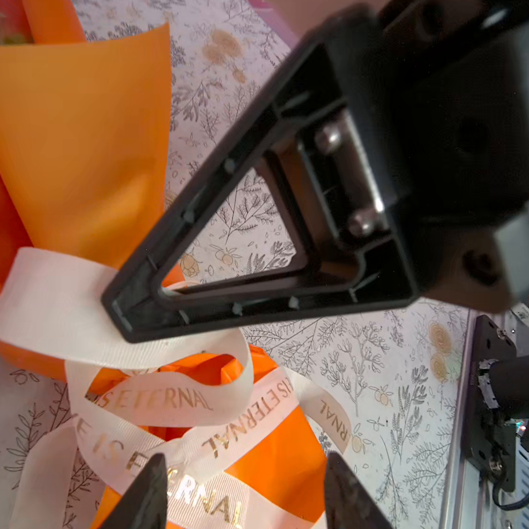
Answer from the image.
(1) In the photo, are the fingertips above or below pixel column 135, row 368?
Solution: Below.
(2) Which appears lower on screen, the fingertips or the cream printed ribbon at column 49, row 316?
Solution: The fingertips.
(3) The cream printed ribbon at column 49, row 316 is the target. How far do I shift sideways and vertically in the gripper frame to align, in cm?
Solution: Left 5.0 cm / up 4.4 cm.
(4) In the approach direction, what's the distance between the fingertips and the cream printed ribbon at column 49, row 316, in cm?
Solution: 1.0 cm.
